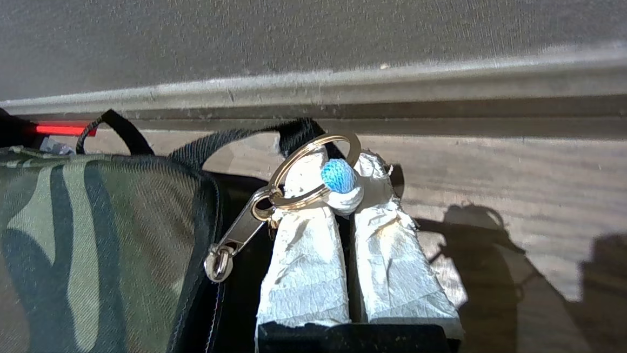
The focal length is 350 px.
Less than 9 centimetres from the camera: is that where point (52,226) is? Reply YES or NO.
NO.
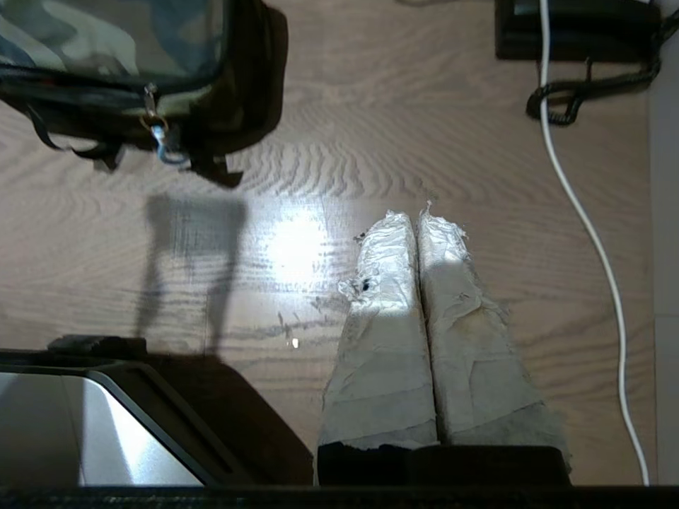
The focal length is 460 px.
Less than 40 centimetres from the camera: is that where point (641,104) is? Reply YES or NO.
NO.
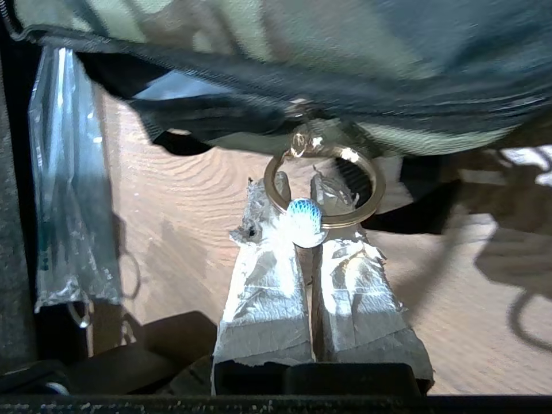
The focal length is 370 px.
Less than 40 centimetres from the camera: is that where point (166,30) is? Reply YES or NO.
YES.
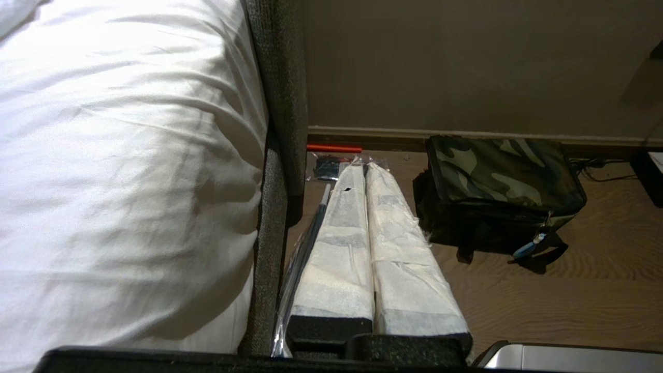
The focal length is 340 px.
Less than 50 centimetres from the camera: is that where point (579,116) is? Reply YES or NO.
NO.
